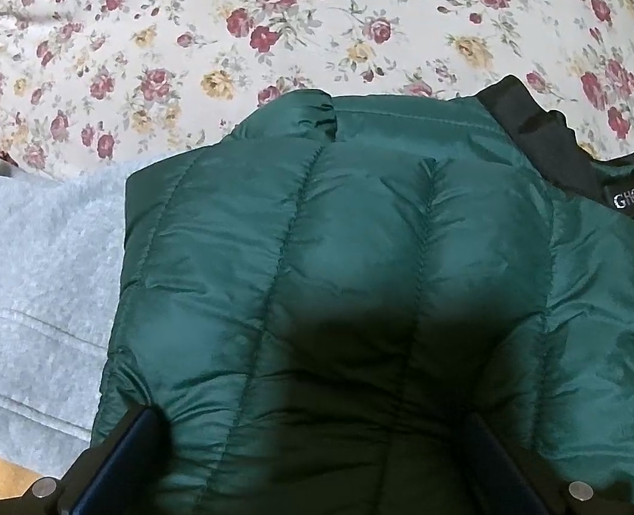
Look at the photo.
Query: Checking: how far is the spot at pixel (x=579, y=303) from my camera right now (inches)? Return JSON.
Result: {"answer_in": 4.0}
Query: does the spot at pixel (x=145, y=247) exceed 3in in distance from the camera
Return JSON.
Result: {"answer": true}
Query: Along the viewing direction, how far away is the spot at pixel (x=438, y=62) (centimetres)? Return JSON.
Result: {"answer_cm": 21.2}
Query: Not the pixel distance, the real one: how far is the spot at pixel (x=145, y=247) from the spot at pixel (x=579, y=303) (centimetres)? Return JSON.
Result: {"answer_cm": 15.6}
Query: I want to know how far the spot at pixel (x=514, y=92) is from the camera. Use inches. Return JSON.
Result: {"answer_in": 6.5}
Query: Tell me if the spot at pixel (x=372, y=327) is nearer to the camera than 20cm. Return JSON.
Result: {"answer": true}
